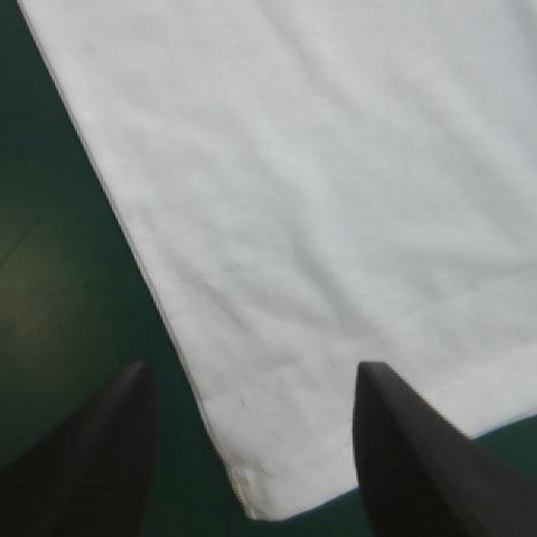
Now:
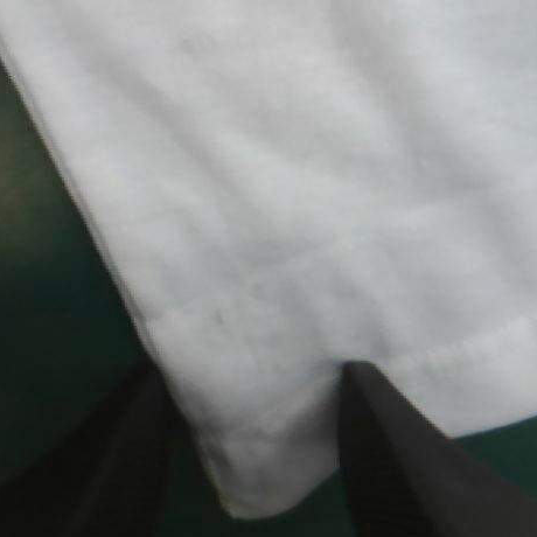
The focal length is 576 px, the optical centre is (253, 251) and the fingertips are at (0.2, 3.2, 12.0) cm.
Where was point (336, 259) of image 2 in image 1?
[304, 368]
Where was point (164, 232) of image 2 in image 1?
[215, 355]
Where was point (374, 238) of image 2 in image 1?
[323, 357]
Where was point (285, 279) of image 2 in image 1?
[278, 380]
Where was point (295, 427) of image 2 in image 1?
[285, 470]
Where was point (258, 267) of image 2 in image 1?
[264, 374]
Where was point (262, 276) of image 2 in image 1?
[266, 378]
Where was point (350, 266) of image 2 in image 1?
[312, 372]
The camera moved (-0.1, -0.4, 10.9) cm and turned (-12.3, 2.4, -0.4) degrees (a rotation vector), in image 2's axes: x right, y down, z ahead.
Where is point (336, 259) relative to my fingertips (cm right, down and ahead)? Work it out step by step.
In image 1: (304, 368)
Lens distortion: too large to triangulate
Depth ≈ 10.9 cm
Right of the camera = (x − centre x) × depth ÷ focal length = (336 − 253) × 10.9 ÷ 576 = 1.6 cm
Down from the camera = (y − centre y) × depth ÷ focal length = (259 − 251) × 10.9 ÷ 576 = 0.2 cm
Offset = (right, down, depth) − fingertips = (1.6, 0.2, 10.9) − (0.2, 3.2, 12.0) = (1.4, -3.0, -1.1) cm
Between the fingers? no
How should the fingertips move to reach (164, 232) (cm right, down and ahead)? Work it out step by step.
In image 1: (215, 355)
Lens distortion: too large to triangulate
Depth ≈ 10.5 cm
Right of the camera = (x − centre x) × depth ÷ focal length = (164 − 253) × 10.5 ÷ 576 = -1.6 cm
Down from the camera = (y − centre y) × depth ÷ focal length = (232 − 251) × 10.5 ÷ 576 = -0.3 cm
Offset = (right, down, depth) − fingertips = (-1.6, -0.3, 10.5) − (0.2, 3.2, 12.0) = (-1.8, -3.5, -1.5) cm
Between the fingers? no
